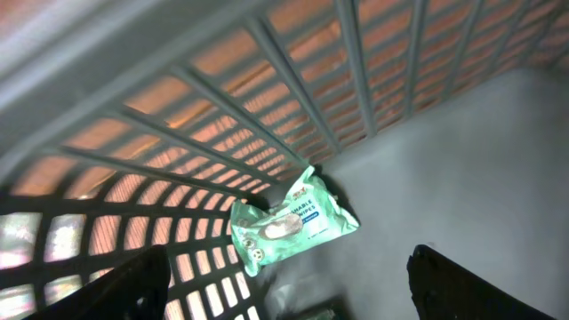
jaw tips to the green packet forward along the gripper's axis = 14.8 centimeters
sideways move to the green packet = 1.0 centimeters left
